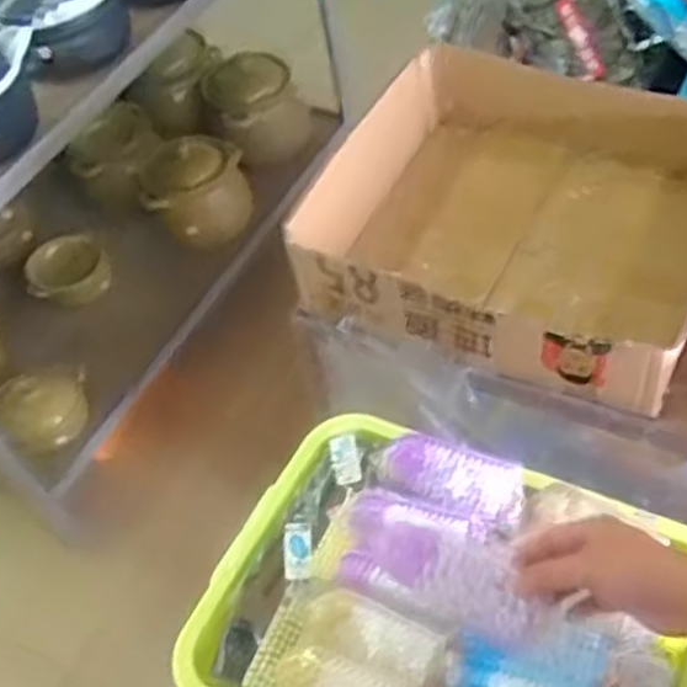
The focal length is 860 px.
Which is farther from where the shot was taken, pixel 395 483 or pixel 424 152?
pixel 424 152

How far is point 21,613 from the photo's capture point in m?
1.651

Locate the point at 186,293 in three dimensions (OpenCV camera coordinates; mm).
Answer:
(-341, -103, 2054)

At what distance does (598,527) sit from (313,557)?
36.5 cm

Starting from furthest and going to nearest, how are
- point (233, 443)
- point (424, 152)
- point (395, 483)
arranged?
1. point (233, 443)
2. point (424, 152)
3. point (395, 483)

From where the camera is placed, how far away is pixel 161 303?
2036 mm

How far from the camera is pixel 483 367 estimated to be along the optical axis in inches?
39.90

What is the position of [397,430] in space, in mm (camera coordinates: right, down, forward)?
(67, 104, 1007)

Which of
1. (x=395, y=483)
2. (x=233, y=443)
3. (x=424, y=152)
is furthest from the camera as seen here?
(x=233, y=443)

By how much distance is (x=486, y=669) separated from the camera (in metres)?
0.732

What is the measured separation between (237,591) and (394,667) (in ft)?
0.683

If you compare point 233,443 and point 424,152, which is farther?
point 233,443

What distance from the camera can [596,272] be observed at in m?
1.120

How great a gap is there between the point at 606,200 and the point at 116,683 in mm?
1166

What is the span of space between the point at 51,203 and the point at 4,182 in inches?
26.78

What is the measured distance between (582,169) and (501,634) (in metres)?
0.758

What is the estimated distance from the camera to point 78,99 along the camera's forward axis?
1548 mm

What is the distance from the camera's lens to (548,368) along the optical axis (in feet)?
3.115

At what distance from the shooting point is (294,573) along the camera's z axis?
898 mm

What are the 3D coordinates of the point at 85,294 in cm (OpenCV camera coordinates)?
(-53.0, -9.2, 195.0)

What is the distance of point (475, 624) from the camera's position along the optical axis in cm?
62.6

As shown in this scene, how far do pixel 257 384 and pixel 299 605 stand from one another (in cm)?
101.2
